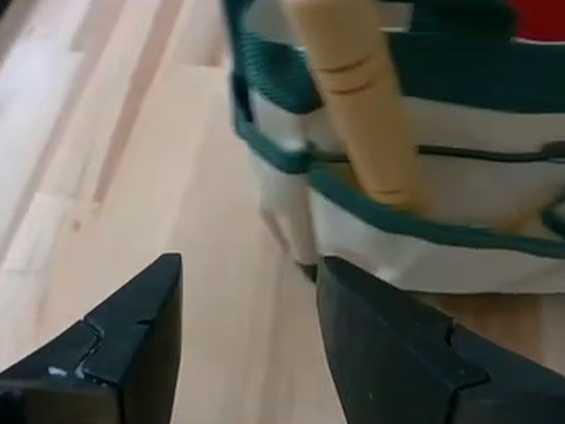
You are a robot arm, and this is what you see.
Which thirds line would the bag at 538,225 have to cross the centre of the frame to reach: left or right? Left
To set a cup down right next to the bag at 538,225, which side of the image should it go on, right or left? Right
